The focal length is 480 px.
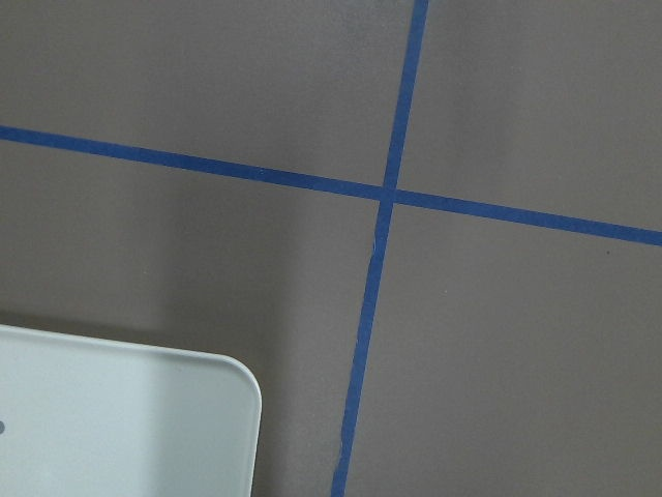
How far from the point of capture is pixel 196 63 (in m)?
0.35

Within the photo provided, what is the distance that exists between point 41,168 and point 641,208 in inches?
17.35

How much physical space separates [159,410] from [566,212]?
1.091ft

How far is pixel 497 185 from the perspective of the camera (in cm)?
34.8

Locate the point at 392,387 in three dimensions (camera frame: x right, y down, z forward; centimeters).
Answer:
(4.6, 10.5, 35.5)

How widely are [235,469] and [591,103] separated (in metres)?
0.37

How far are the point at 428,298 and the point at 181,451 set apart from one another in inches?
8.50

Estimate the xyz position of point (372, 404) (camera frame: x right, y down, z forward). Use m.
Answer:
(0.031, 0.117, 0.355)

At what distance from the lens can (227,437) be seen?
0.35 m

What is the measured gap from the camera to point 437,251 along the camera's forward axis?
35.0 centimetres

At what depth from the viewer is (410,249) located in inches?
13.78

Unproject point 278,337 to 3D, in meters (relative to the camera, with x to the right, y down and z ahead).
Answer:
(-0.039, 0.067, 0.354)

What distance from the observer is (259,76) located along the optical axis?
346mm

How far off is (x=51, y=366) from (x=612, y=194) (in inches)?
17.01

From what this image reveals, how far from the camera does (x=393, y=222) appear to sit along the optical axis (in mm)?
350

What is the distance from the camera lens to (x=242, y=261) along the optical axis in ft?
1.15

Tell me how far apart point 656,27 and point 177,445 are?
0.46 metres

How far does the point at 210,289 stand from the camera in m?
0.35
